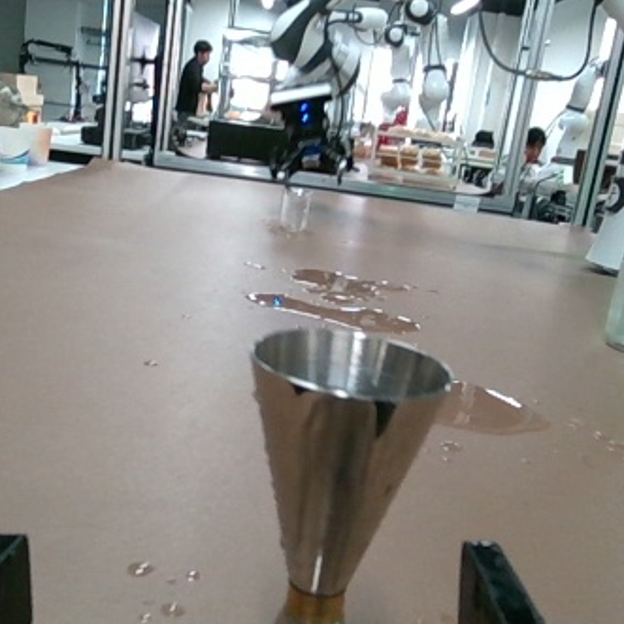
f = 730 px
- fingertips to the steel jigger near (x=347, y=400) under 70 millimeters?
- yep
